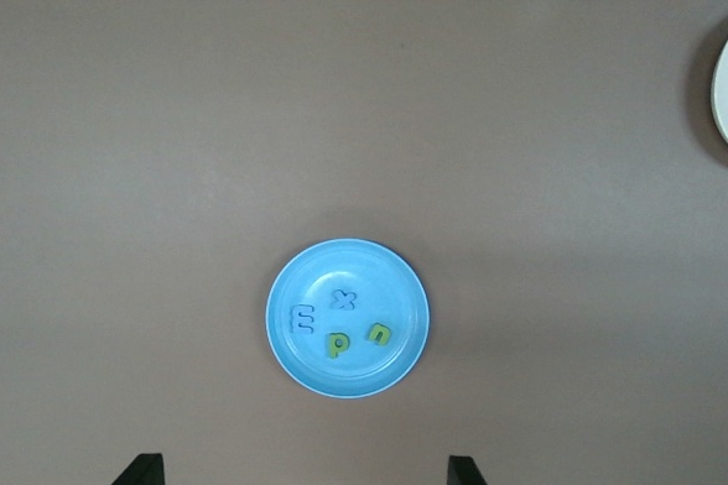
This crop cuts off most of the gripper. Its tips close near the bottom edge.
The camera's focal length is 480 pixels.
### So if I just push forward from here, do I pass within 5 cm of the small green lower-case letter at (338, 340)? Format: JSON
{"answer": true}

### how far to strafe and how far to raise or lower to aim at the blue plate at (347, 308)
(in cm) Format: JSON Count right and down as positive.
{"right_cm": 2.4, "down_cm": -1.5}

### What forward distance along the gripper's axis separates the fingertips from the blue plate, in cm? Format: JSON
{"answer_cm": 44.6}

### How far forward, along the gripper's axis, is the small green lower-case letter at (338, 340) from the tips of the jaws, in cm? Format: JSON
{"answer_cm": 44.7}

